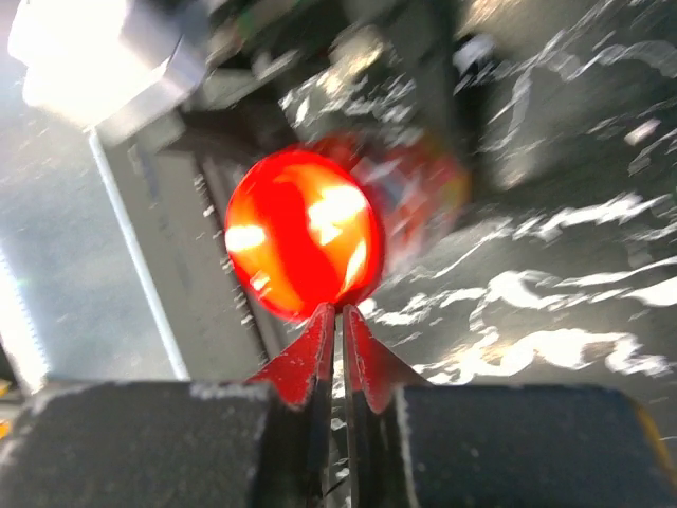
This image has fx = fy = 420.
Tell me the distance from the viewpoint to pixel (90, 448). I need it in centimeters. 3.1 cm
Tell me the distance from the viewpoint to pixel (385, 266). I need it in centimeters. 15.0 cm
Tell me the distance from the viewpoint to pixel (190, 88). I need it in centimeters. 10.7 cm
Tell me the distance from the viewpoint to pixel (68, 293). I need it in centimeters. 52.8 cm
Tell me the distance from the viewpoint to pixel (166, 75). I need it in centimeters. 10.0 cm
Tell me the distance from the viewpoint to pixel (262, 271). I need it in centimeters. 16.2 cm
